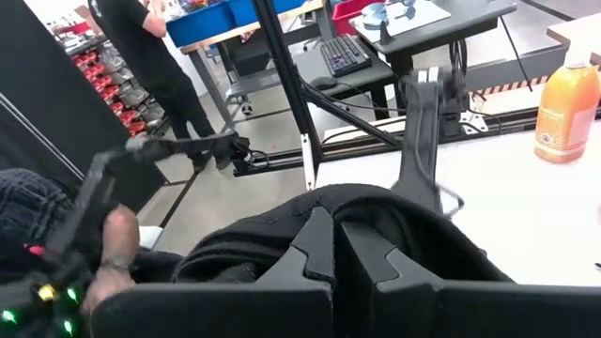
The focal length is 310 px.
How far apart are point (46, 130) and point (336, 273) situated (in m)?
2.523

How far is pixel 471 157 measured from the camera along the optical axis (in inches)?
29.41

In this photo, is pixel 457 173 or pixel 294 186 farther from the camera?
pixel 294 186

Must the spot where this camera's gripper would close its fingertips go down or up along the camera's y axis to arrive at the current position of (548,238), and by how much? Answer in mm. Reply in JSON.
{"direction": "down", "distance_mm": 102}

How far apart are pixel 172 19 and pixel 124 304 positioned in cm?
279.1

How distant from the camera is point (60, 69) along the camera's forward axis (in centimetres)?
207.9

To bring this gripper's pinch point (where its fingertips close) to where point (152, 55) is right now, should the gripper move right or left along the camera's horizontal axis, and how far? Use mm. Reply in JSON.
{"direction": "left", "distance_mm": 1004}

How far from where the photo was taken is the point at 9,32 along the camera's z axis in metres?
1.843

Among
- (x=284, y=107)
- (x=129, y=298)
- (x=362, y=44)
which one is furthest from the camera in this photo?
(x=284, y=107)

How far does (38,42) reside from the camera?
197.7 centimetres

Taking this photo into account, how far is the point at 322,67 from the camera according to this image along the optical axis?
4.332 ft

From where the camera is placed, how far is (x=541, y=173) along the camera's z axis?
2.113 feet

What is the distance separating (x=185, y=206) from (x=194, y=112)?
773 mm

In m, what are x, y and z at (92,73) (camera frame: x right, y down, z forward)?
(-2.276, -1.057, 3.270)

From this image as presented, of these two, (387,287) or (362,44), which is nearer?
(387,287)

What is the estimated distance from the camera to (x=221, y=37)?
2436 millimetres

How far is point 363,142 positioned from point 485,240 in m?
0.426

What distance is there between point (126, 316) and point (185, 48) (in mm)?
2818

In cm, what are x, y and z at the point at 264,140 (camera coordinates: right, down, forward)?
(-37.1, -30.3, 303.2)

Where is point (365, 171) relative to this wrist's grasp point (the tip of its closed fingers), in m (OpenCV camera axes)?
(0.163, -0.017, 0.714)

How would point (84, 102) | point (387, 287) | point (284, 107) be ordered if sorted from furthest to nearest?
point (284, 107), point (84, 102), point (387, 287)

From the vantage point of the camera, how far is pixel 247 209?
7.184 feet

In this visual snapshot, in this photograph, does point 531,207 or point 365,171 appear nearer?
point 531,207

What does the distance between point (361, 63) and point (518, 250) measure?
2.888 feet

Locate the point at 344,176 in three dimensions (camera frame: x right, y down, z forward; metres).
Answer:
(0.117, 0.015, 0.837)

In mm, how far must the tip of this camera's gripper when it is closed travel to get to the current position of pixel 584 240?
622

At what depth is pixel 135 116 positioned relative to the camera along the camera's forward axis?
3748mm
